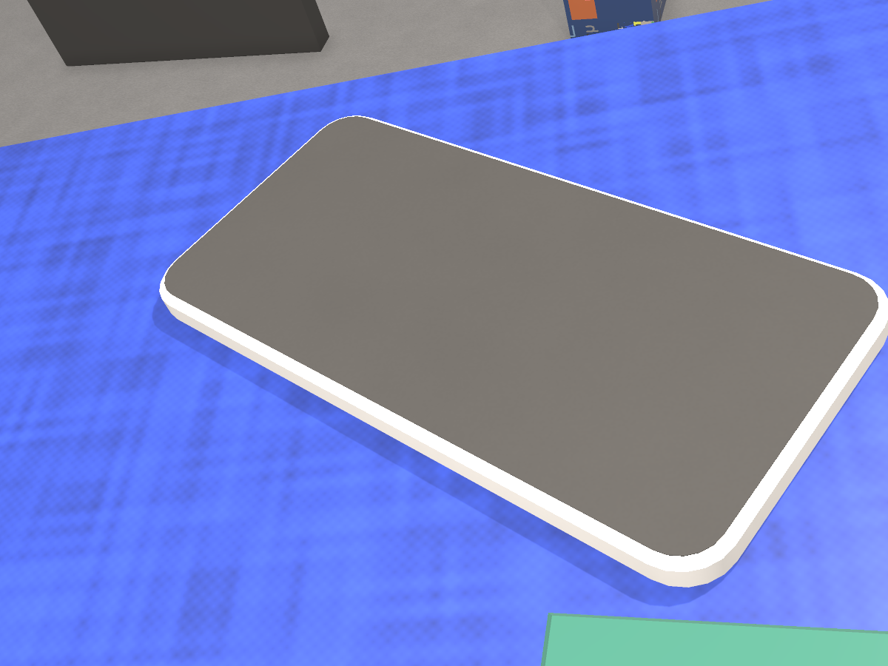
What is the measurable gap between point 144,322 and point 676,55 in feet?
0.49

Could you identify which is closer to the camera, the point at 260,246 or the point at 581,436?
the point at 581,436

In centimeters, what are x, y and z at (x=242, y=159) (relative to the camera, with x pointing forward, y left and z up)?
(30.1, 5.5, 4.7)

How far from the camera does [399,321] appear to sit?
0.757ft

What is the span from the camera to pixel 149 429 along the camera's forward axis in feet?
0.79

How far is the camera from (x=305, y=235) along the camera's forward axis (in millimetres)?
258

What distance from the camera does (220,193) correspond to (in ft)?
0.96

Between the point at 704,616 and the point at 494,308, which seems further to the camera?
the point at 494,308

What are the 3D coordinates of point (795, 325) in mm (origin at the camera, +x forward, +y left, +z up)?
(203, -65, 1)

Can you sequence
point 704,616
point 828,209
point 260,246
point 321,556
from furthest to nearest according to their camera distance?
point 260,246 > point 828,209 > point 321,556 > point 704,616

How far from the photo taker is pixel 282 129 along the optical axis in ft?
1.00

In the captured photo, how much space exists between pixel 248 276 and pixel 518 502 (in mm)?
91

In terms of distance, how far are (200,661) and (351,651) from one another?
29 millimetres

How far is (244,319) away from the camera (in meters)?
0.24

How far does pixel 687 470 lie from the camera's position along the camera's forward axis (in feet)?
0.62

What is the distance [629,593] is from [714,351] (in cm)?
4.9

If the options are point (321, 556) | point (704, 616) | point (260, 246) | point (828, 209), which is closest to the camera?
point (704, 616)

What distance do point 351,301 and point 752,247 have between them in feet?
0.28

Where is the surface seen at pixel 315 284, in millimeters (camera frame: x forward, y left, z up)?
(246, 29, 11)

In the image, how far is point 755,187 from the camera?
0.24 meters

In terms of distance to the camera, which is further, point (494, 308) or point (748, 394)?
point (494, 308)

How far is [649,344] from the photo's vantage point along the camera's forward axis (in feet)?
0.69

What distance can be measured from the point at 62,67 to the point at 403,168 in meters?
2.18
